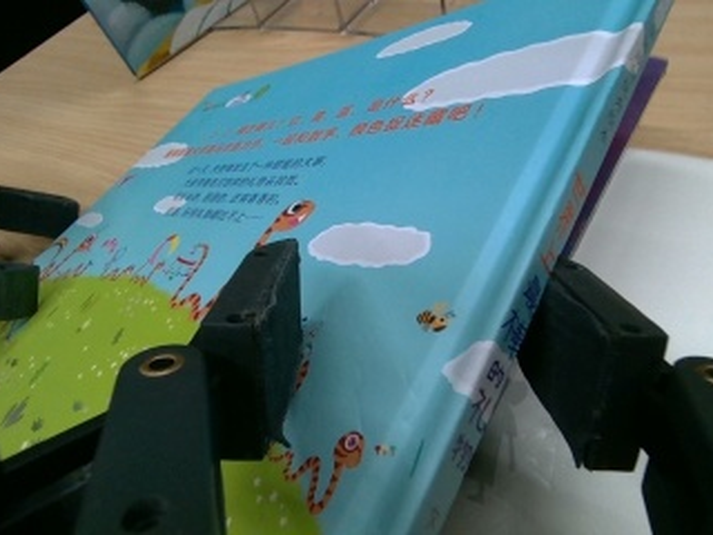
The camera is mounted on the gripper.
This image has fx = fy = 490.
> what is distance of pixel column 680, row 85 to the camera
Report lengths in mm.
235 millimeters
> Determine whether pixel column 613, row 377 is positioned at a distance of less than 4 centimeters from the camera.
nope
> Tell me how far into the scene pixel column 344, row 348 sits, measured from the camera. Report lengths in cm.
8.9 centimeters
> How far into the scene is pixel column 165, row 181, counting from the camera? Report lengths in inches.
9.1 inches
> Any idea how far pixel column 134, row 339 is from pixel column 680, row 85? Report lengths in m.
0.270 meters
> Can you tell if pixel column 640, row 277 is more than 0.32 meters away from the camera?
nope
